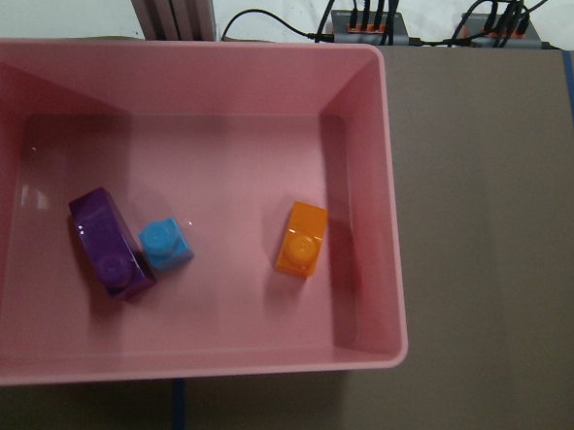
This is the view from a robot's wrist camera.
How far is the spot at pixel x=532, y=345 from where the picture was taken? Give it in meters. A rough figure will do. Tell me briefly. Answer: 0.40 m or so.
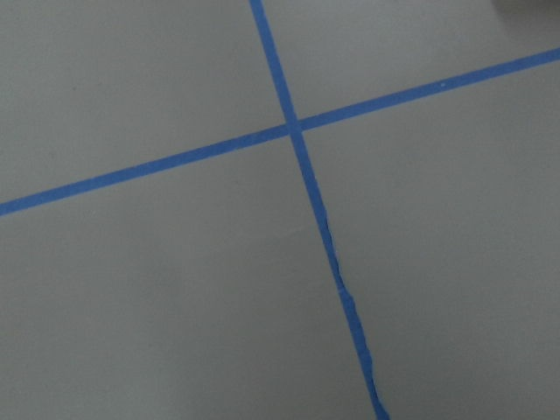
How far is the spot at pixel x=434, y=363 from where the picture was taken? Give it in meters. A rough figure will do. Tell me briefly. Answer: 0.31 m or so.
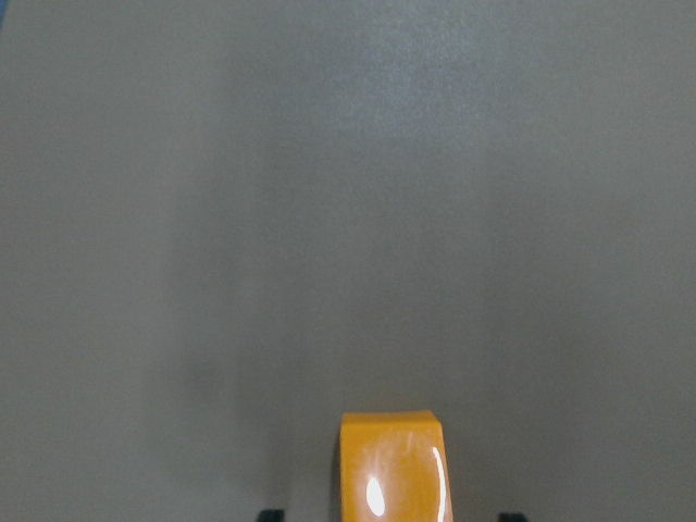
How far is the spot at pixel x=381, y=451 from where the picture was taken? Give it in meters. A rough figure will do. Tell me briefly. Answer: 0.15 m or so.
